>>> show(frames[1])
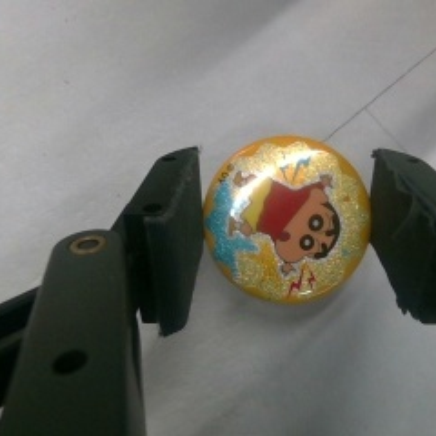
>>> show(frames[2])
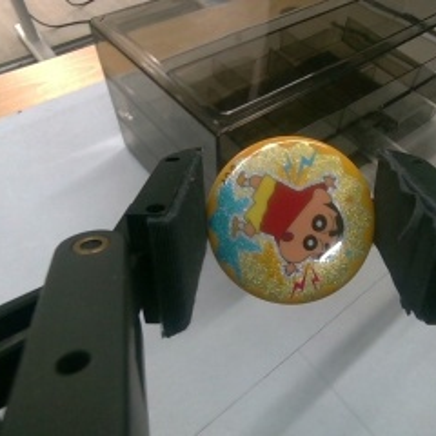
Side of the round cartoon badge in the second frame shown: right.
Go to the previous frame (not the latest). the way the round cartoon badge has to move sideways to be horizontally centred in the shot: left.
